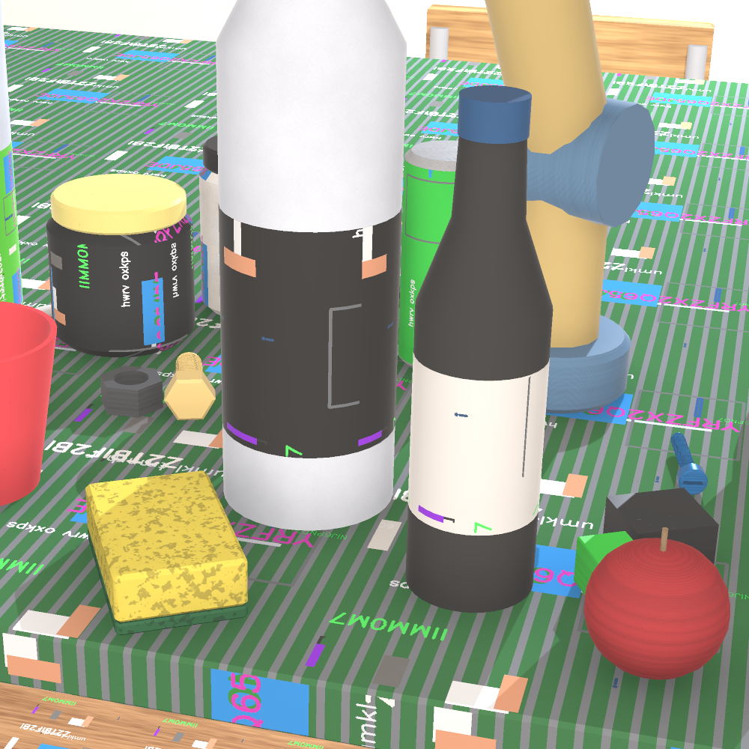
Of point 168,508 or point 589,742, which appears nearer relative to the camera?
point 589,742

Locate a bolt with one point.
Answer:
(189, 389)

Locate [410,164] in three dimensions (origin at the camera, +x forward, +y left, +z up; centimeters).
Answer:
(92.1, -2.1, 12.2)

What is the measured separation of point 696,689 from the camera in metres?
0.67

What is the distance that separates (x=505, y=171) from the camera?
0.65m

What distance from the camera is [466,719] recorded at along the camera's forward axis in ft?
2.14

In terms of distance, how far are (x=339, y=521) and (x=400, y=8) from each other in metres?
3.37

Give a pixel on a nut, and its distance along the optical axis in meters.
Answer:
(131, 391), 0.892 meters

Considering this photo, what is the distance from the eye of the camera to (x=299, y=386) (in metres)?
0.75

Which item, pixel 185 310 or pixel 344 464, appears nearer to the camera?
pixel 344 464

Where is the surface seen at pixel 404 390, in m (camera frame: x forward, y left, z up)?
(0.941, -0.018, -0.010)

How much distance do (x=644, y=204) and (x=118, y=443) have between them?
583 millimetres

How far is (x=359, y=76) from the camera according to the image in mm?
699

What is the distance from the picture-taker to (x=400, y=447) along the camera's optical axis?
0.87m

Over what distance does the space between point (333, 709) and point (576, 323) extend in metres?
0.33

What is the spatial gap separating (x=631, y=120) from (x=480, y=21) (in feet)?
5.02

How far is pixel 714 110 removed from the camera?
158.4 centimetres

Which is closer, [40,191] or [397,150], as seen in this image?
[397,150]

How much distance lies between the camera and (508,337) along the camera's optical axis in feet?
2.18
